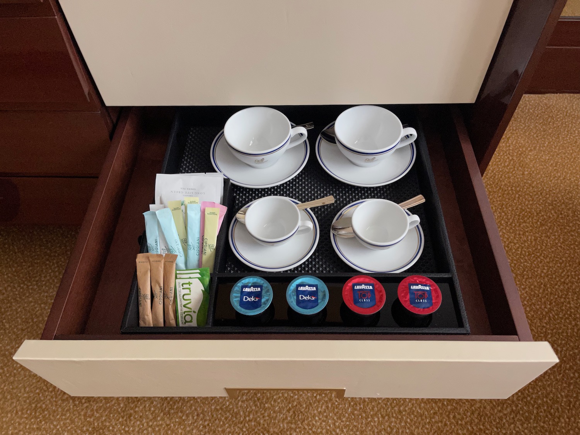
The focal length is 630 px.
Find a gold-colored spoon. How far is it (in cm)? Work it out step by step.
Position in the image: (347, 221)
Opposite edges: (332, 231), (424, 197)
Size in the image = sqrt((424 - 332)^2 + (231 - 197)^2) = 98 px
Actual size ≈ 11.7 cm
Depth = focal length * actual size / size in the image = 630 * 11.7 / 98 = 75.2 cm
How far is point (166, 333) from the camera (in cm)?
66.5
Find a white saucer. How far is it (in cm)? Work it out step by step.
Position in the image: (360, 173)
Opposite edges: (319, 161), (409, 169)
Size in the image = sqrt((409 - 319)^2 + (169 - 161)^2) = 90 px
Actual size ≈ 11.8 cm
Depth = focal length * actual size / size in the image = 630 * 11.8 / 90 = 82.6 cm
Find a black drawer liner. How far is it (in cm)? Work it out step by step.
Position in the image: (324, 257)
Opposite edges: (153, 187), (452, 263)
Size in the image = sqrt((452 - 153)^2 + (263 - 187)^2) = 309 px
Actual size ≈ 37.4 cm
Depth = focal length * actual size / size in the image = 630 * 37.4 / 309 = 76.3 cm
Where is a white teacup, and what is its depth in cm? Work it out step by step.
Position in the image: (261, 135)
Opposite edges: (223, 134), (306, 137)
Size in the image = sqrt((306 - 223)^2 + (137 - 134)^2) = 83 px
Actual size ≈ 10.9 cm
Depth = focal length * actual size / size in the image = 630 * 10.9 / 83 = 82.7 cm
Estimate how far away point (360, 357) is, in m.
0.615
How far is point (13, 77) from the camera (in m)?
0.774
